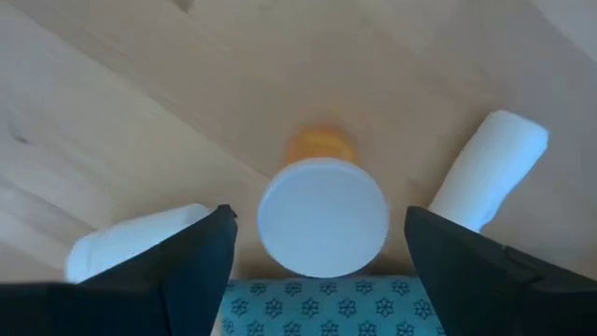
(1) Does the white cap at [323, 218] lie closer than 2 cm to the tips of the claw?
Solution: yes
